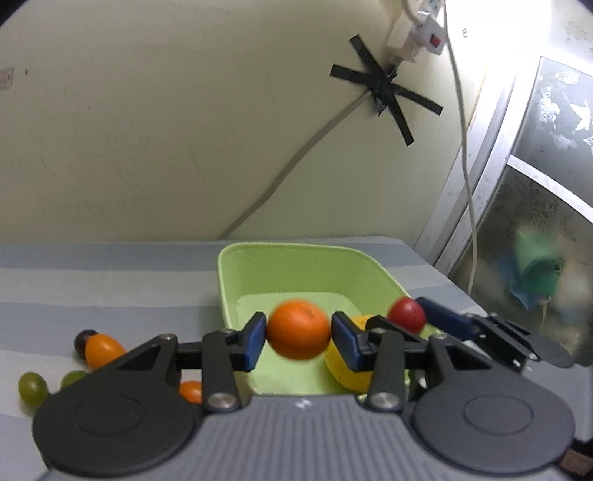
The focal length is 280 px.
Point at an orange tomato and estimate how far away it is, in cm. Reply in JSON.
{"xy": [297, 329], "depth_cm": 13.4}
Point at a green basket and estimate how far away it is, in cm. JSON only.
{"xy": [258, 274], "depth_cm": 27.3}
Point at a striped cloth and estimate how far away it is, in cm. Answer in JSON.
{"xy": [132, 293], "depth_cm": 23.4}
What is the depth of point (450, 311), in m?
0.174
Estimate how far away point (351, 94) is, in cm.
32.1
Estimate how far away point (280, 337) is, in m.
0.136
